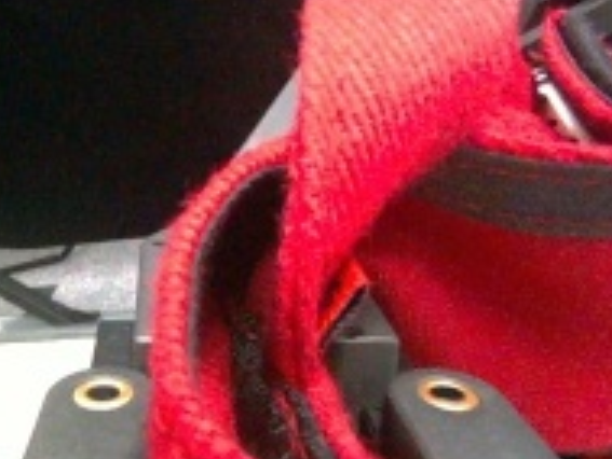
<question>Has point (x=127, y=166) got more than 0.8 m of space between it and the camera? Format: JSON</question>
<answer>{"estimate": true}</answer>
